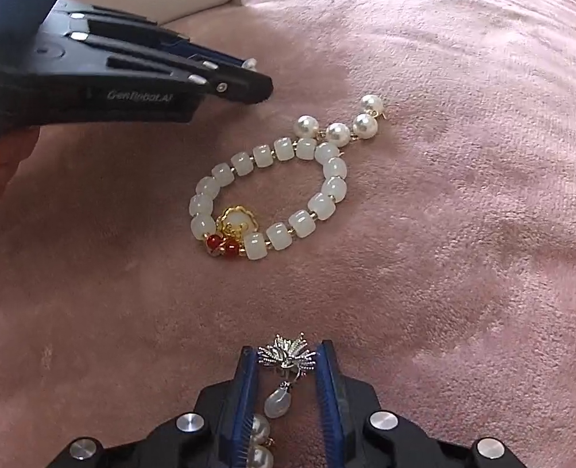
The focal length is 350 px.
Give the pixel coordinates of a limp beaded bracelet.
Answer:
(277, 193)

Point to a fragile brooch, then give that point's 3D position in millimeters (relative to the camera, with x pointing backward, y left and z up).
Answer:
(288, 360), at (-114, 0, -43)

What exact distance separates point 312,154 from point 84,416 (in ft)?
0.50

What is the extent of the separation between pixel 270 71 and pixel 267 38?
0.04 m

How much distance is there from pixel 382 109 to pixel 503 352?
120 millimetres

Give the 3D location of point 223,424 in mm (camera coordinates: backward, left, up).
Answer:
(-73, 15, -44)

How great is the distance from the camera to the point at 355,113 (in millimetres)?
164

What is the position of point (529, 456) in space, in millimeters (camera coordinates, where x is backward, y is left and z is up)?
(-78, -80, -71)

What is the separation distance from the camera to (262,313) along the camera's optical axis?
4.98 inches

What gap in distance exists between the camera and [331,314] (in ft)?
0.40

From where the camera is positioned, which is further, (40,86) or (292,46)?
(292,46)

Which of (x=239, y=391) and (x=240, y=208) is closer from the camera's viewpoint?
(x=239, y=391)

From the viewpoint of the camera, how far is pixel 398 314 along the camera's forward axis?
0.12 metres

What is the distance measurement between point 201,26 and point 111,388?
0.847 ft

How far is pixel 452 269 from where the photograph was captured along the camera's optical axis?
0.12 meters

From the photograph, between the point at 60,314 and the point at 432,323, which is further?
the point at 60,314

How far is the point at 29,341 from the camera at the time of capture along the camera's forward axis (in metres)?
0.14

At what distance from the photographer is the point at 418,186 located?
14.0 cm

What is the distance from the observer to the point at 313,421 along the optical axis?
0.10m
